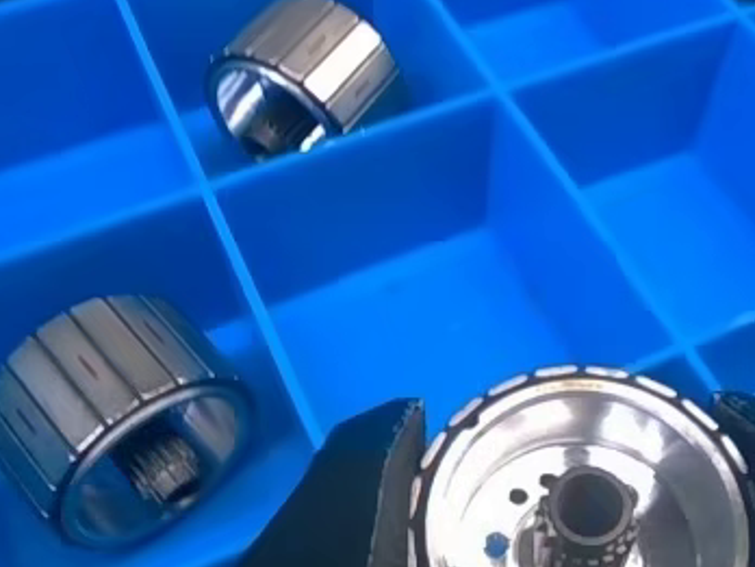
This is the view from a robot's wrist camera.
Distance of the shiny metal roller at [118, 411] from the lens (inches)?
4.6 inches
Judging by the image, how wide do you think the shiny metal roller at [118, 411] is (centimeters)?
3.3 centimeters
